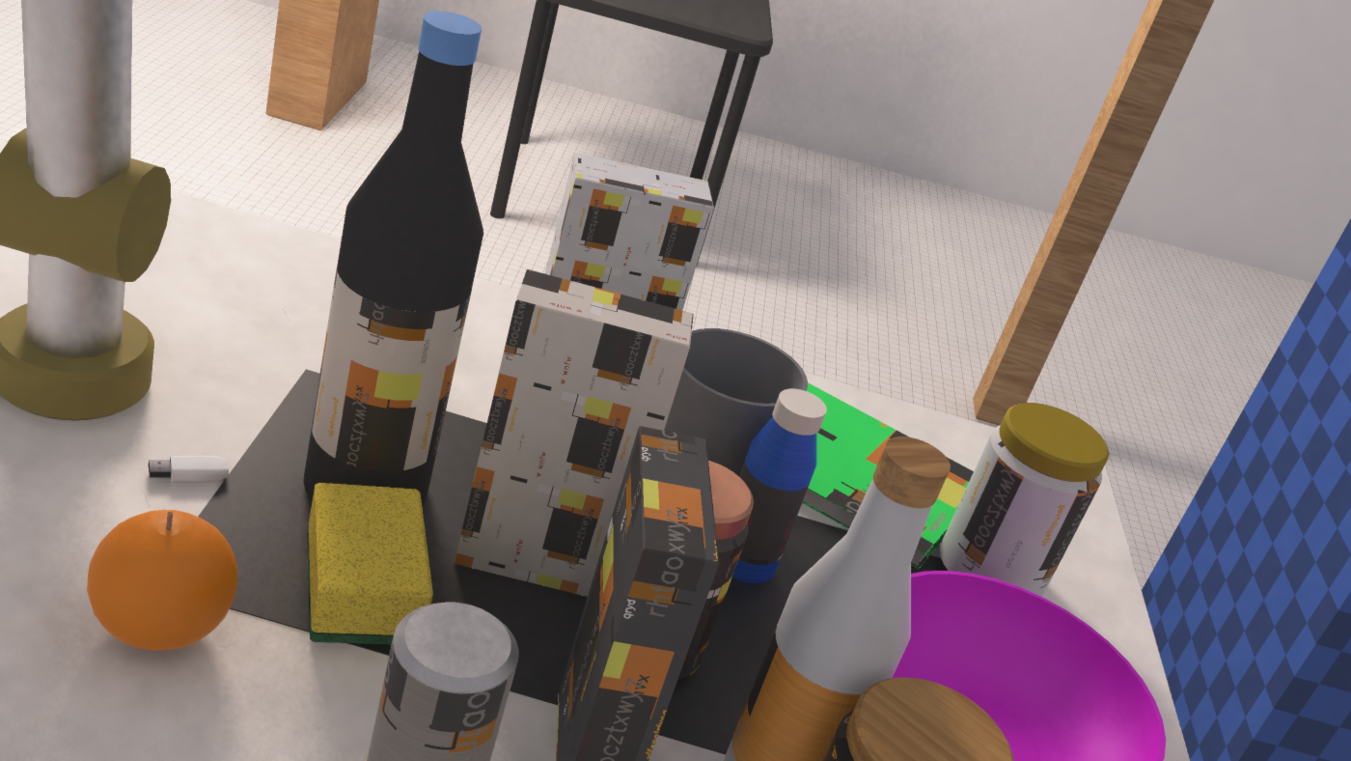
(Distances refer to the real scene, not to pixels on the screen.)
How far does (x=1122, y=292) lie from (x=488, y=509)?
104.14 inches

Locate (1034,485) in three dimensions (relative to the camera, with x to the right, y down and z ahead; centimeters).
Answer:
(22.7, 6.6, 89.4)

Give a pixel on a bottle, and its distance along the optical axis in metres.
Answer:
[779, 480], 0.856 metres

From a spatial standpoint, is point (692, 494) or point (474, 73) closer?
point (692, 494)

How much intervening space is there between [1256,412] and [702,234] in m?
1.25

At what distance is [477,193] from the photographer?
2755 millimetres

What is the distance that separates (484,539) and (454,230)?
0.18m

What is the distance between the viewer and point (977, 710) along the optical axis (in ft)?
2.14

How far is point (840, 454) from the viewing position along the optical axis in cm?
103.0

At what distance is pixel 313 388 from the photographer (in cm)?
95.0

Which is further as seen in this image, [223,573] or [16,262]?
[16,262]

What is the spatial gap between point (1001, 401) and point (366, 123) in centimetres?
138.7

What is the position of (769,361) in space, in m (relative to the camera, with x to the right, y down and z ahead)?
(0.063, -0.013, 0.948)

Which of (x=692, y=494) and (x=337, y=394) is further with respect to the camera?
(x=337, y=394)

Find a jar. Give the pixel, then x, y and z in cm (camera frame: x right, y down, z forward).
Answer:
(1026, 497), at (22.3, 7.4, 90.0)

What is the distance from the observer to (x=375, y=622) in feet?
2.48

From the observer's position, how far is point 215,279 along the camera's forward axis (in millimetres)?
1034

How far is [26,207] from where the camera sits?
79.5 centimetres

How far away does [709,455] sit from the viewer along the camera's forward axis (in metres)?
0.90
